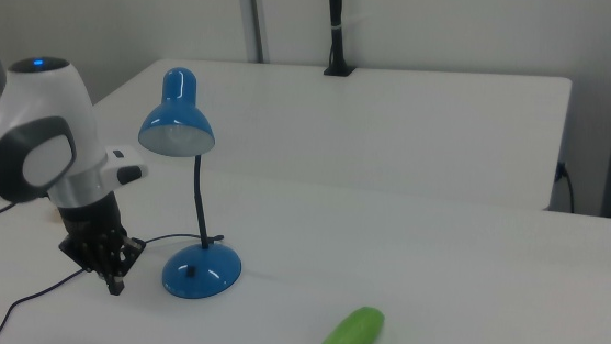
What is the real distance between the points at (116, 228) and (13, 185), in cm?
19.7
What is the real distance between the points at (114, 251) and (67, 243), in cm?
7.7
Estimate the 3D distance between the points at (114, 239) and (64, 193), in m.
0.104
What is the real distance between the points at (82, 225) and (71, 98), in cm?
17.6
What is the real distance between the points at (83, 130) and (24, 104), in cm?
8.2
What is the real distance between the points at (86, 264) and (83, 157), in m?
0.197
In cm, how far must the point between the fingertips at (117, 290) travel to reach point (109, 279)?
3.2
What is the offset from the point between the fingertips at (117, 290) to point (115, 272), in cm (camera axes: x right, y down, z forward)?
0.5, -3.1, -3.7
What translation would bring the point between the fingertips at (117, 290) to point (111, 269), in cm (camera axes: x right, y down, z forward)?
0.0, -3.5, -4.4
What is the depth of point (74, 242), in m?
0.937
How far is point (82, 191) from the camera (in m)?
0.828
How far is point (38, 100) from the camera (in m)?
0.743
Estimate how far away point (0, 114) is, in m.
0.728
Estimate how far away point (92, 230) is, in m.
0.869
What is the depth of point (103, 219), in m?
0.869
